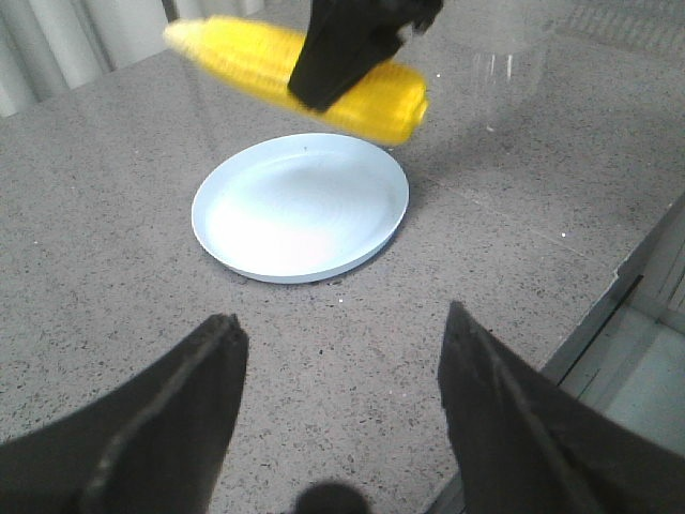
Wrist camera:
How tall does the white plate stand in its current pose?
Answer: 0.017m
